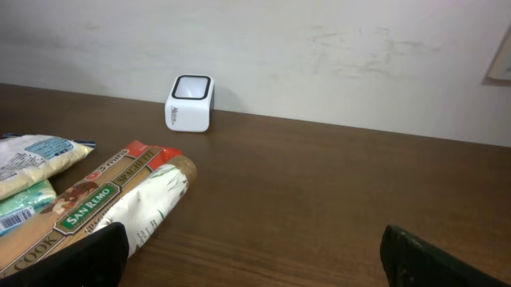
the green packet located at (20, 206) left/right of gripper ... left
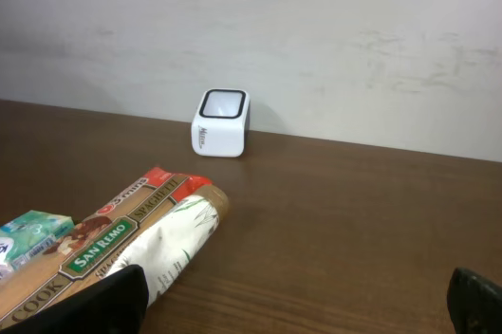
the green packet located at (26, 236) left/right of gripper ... left
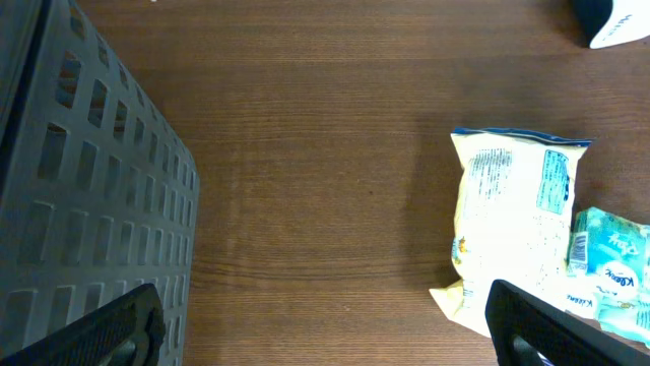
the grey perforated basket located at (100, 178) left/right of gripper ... left
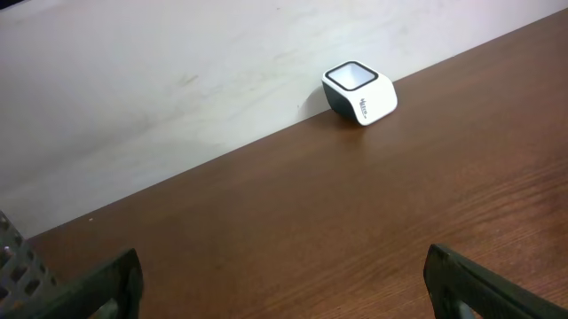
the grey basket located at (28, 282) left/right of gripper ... left
